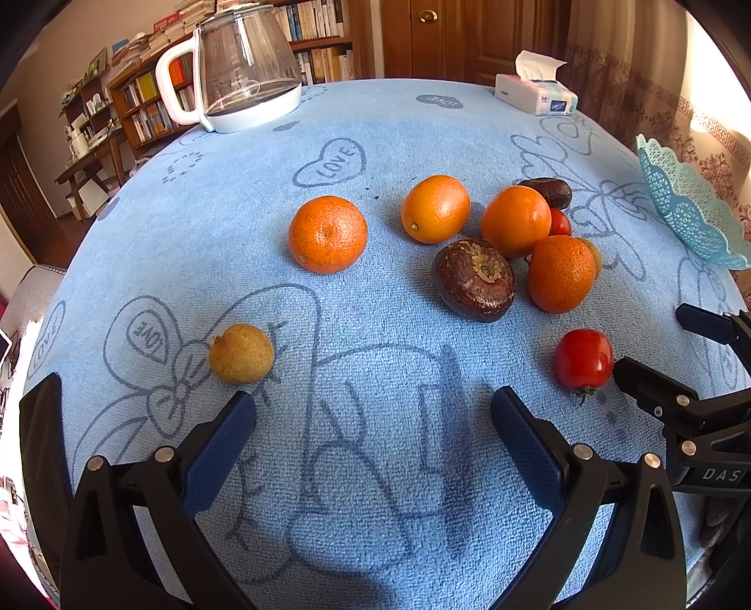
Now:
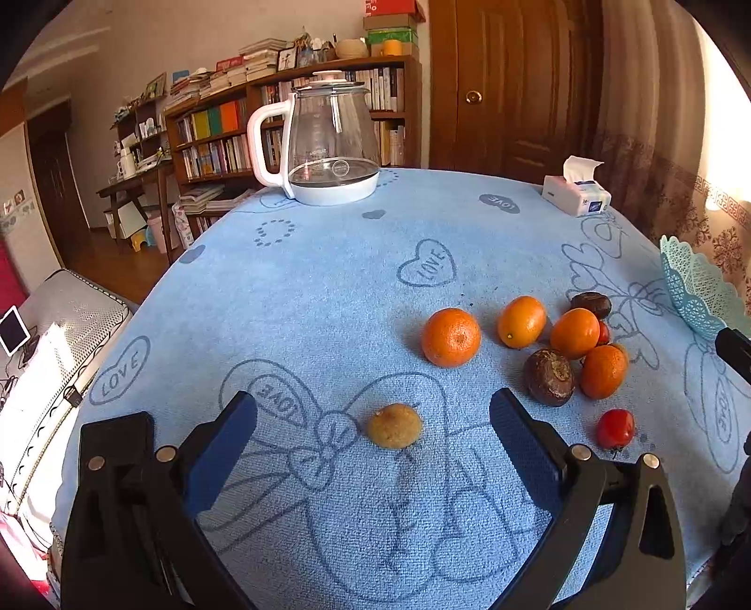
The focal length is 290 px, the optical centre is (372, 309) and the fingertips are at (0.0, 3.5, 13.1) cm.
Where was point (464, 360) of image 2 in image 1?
[346, 261]
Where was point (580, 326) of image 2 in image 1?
[518, 208]
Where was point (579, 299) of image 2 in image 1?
[526, 183]
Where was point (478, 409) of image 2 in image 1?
[365, 326]
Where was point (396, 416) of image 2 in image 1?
[228, 341]
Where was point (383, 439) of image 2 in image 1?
[220, 372]
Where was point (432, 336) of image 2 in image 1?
[294, 233]
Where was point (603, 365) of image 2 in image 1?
[556, 261]
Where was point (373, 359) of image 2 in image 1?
[243, 274]
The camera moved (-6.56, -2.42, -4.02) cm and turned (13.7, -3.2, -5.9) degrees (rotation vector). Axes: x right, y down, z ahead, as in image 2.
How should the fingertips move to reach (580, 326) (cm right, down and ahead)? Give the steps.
Match in image 1: (518, 208)
Lens distortion: too large to triangulate
Estimated depth ~ 16.7 cm
Right of the camera ~ 14.8 cm
Down from the camera ~ 1.2 cm
From the fingertips = (right, down, depth) - fingertips = (14.8, 1.2, 16.7) - (0.0, 3.5, 13.1) = (14.8, -2.3, 3.6) cm
Between the fingers? no
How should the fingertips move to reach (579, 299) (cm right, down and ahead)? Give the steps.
Match in image 1: (526, 183)
Lens distortion: too large to triangulate
Estimated depth ~ 21.2 cm
Right of the camera ~ 18.6 cm
Down from the camera ~ -0.9 cm
From the fingertips = (right, down, depth) - fingertips = (18.6, -0.9, 21.2) - (0.0, 3.5, 13.1) = (18.6, -4.4, 8.1) cm
Between the fingers? no
